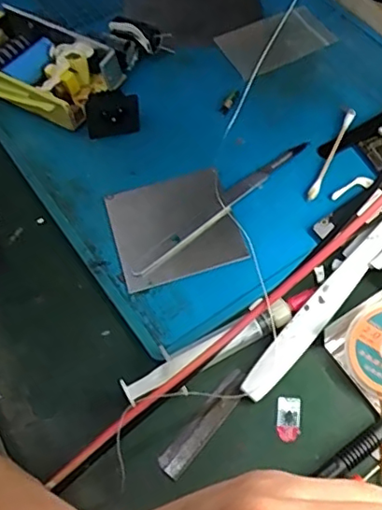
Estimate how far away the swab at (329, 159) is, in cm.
34.1
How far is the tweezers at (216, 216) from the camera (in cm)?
32.3
